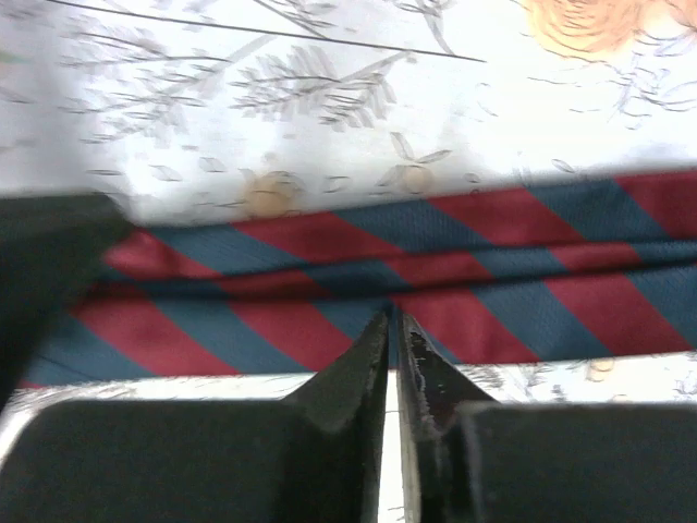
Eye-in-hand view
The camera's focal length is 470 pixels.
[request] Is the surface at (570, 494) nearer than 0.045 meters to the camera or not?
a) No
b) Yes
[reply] b
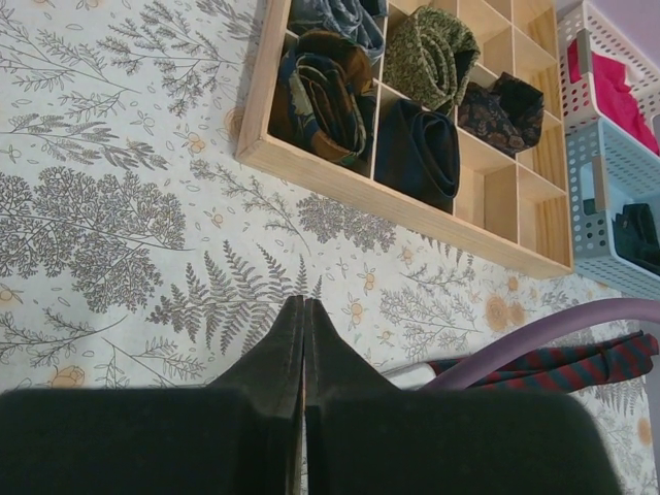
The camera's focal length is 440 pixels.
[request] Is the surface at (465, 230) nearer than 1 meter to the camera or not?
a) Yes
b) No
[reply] a
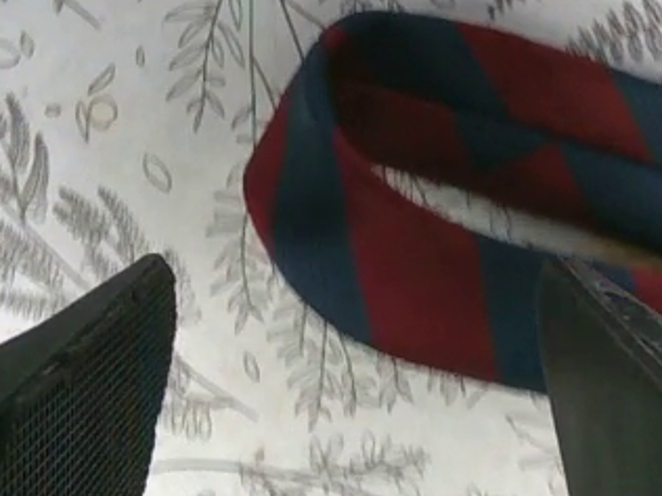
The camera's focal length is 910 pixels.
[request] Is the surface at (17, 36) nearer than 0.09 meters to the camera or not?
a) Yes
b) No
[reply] b
